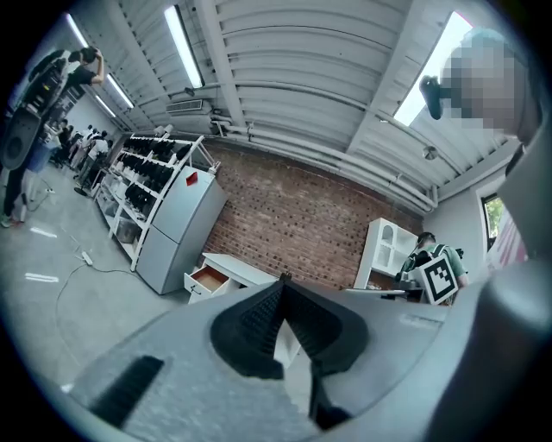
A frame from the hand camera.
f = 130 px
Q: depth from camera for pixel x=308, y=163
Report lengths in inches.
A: Looking through the camera, pixel x=308, y=163 is about 81.3in away.
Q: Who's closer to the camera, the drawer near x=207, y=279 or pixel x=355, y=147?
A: Looking at the drawer near x=207, y=279 and pixel x=355, y=147, what sits nearer the lens is the drawer near x=207, y=279.
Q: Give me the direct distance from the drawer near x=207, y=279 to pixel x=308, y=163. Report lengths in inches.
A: A string stretched from the drawer near x=207, y=279 to pixel x=308, y=163 would measure 84.8in.
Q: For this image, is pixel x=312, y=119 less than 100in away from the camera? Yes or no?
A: Yes.
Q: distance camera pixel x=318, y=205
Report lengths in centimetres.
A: The camera sees pixel x=318, y=205 at a depth of 186.1cm.
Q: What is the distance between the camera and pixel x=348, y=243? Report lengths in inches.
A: Pixel x=348, y=243 is at a depth of 66.4in.
